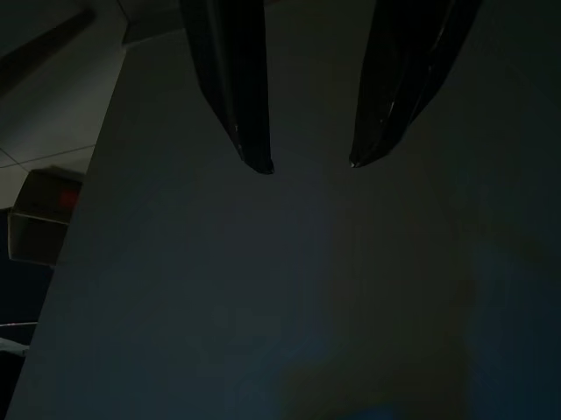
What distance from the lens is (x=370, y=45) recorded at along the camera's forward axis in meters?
0.085

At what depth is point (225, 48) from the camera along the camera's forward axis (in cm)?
6.6

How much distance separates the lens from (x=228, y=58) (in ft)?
0.222

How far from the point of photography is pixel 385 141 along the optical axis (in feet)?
0.288

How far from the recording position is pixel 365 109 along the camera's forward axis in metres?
0.093

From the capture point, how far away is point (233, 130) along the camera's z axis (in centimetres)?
8.5

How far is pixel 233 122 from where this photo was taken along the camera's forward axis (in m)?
0.082

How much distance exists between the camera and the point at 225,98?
2.98 inches

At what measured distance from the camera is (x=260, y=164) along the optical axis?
9.9 centimetres

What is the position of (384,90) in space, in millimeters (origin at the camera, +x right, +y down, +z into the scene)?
(23, -26, 80)
